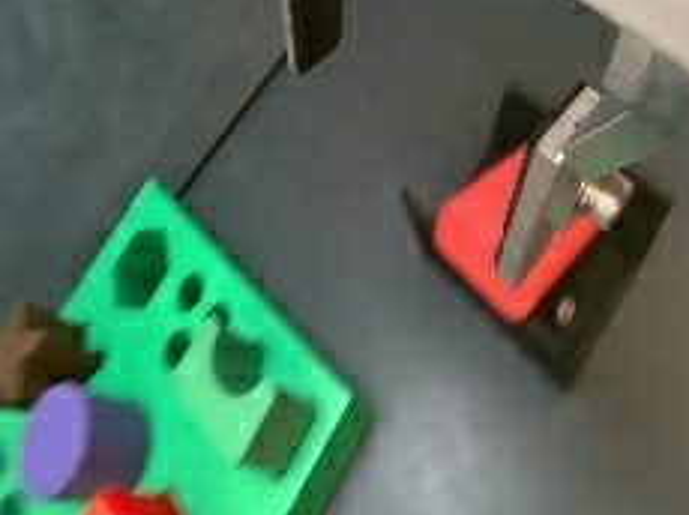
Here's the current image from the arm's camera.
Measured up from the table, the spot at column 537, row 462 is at 0 mm.
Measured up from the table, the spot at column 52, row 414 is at 100 mm.
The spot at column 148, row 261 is 24 mm above the table.
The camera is 320 mm above the table.
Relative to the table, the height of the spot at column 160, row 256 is 20 mm.
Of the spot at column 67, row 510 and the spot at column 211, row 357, the spot at column 67, row 510 is lower.
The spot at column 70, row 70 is 93 mm above the table.
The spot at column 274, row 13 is 27 mm above the table.
